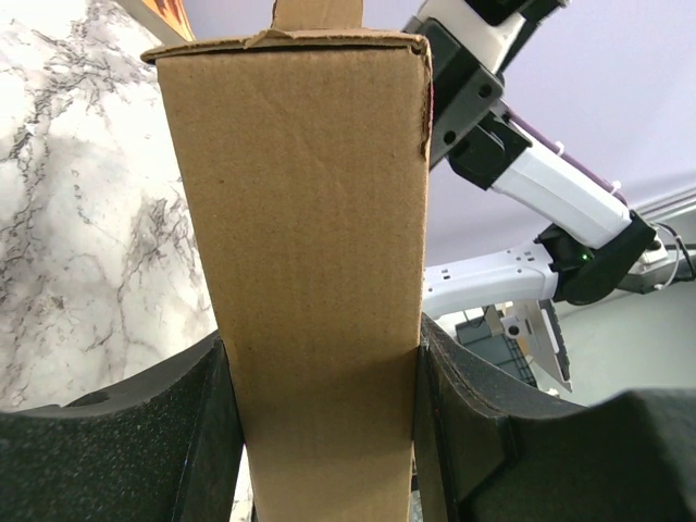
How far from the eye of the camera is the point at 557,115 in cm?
70.9

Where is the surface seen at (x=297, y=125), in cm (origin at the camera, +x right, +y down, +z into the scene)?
(-1.0, -2.7, 8.0)

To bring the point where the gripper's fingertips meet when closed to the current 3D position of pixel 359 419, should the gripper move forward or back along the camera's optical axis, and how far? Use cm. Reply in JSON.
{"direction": "back", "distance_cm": 3.3}

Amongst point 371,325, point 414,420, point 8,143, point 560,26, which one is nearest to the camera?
point 371,325

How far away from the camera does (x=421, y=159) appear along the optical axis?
8.5cm

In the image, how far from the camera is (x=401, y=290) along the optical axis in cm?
9.9

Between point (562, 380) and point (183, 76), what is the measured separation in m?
0.81

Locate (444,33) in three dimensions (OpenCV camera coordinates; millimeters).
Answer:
(51, -129, 233)

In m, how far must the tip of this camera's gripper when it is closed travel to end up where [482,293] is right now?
0.39

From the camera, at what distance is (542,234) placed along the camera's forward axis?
0.53 m

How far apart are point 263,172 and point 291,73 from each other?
0.02 meters

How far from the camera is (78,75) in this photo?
347mm

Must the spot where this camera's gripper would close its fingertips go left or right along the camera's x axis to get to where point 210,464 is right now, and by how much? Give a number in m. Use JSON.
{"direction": "left", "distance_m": 0.025}

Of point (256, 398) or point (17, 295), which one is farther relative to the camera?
point (17, 295)

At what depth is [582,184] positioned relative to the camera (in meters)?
0.41

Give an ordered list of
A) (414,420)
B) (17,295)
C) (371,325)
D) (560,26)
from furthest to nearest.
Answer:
(560,26), (17,295), (414,420), (371,325)

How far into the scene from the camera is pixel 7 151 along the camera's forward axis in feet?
0.84

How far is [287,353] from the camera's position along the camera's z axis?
0.345 ft

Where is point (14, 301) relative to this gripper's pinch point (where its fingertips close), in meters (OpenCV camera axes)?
(-0.176, 0.000, 0.079)

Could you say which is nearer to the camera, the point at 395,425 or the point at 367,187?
the point at 367,187

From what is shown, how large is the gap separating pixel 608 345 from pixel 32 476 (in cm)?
325.6

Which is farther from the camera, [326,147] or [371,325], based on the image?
[371,325]

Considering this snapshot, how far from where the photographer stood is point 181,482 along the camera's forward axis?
0.261ft

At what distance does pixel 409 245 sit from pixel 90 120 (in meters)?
0.35

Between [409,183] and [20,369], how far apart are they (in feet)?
0.78

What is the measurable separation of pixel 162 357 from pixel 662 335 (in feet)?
10.58

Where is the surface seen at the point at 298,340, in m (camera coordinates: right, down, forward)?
(-0.013, 0.018, 0.104)
